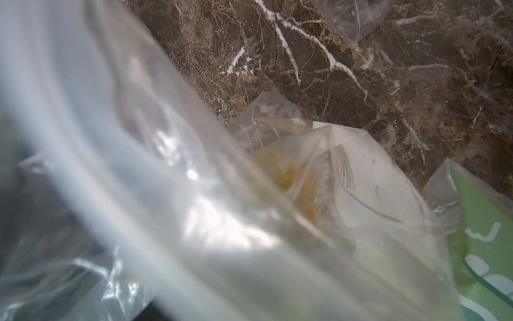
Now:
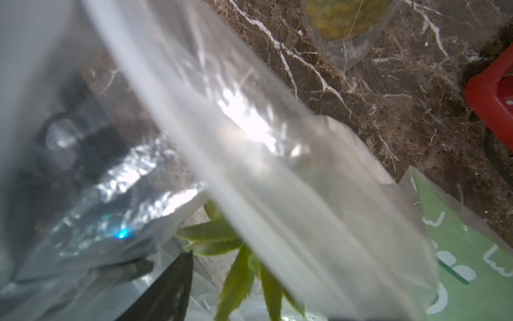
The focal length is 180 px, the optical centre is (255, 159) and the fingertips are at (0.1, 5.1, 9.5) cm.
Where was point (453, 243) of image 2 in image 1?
[510, 263]
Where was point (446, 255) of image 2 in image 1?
[500, 281]
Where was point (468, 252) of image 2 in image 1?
out of view
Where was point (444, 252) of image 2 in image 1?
[498, 277]
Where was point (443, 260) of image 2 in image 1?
[498, 288]
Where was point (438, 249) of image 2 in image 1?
[489, 272]
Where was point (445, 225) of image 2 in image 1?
[500, 239]
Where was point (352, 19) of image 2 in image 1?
out of view
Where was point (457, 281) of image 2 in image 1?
out of view
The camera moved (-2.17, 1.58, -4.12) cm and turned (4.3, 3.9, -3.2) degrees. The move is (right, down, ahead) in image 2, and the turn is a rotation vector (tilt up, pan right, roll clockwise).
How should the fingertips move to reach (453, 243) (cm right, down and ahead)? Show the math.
Same point in image 1: (510, 263)
Lens distortion: small
Corrected for the turn = (510, 263) rotated by (-4.3, -3.9, 3.2) degrees = (481, 285)
Shift in y = 285 − 243 = 42 px
Pixels from centre = 285 − 159 = 126 px
Depth = (focal length × move down − pixels from centre × move ahead) ÷ shift = (180 × 1.58 − 126 × (-4.12)) ÷ 42 = (284.4 − (-519.12)) ÷ 42 = 803.52 ÷ 42 = 19.1 cm
Right of the camera ≈ 21.1 cm
Down from the camera ≈ 8.4 cm
From the fingertips = (right, down, depth) − fingertips = (21.1, 8.4, 19.1) − (0.1, 5.1, 9.5) = (21.0, 3.3, 9.6) cm
Is that point where the fingertips would close? no
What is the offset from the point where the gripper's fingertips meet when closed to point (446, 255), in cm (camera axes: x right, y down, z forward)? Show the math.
Same point in image 1: (500, 281)
Lens distortion: small
Corrected for the turn = (500, 281) rotated by (-4.3, -3.9, 3.2) degrees = (473, 303)
Shift in y = 303 − 255 = 48 px
Pixels from centre = 303 − 159 = 144 px
Depth = (focal length × move down − pixels from centre × move ahead) ÷ shift = (180 × 1.58 − 144 × (-4.12)) ÷ 48 = (284.4 − (-593.28)) ÷ 48 = 877.68 ÷ 48 = 18.3 cm
Right of the camera ≈ 19.5 cm
Down from the camera ≈ 9.2 cm
From the fingertips = (right, down, depth) − fingertips = (19.5, 9.2, 18.3) − (0.1, 5.1, 9.5) = (19.4, 4.1, 8.8) cm
Is that point where the fingertips would close? no
